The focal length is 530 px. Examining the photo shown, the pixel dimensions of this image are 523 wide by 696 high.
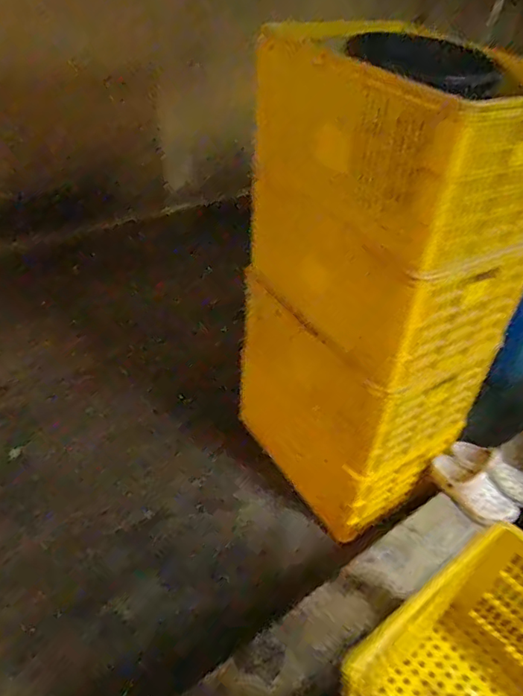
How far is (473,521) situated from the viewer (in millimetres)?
1348

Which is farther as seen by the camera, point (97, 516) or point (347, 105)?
point (97, 516)

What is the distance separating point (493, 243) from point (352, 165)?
31.3 centimetres

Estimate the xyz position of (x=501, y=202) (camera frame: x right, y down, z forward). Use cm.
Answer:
(43.0, -26.1, 91.5)

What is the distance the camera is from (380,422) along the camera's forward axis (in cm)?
124.1

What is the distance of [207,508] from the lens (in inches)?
58.48

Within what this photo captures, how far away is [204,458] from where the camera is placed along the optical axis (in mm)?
1574

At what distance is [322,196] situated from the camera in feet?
3.490

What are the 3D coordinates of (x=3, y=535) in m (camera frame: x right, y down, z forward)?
(-0.554, 0.404, 1.193)

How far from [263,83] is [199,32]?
18.0 centimetres

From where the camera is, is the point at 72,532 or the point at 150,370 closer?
the point at 72,532

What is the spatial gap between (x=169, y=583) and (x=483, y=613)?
2.327 feet

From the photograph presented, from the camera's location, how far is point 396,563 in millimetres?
1264

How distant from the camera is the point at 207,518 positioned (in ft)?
4.820

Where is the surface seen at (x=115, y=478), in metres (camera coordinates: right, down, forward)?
(-0.401, 0.359, 1.499)

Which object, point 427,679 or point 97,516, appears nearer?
point 427,679

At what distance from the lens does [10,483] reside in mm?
1311

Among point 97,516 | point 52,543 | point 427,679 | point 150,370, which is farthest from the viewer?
point 150,370

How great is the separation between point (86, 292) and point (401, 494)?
1053 millimetres

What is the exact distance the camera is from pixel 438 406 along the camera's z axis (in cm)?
129.7

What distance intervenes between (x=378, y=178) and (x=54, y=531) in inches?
43.03

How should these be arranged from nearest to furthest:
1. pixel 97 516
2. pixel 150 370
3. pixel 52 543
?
pixel 52 543 → pixel 97 516 → pixel 150 370

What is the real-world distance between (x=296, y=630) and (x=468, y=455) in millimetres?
681
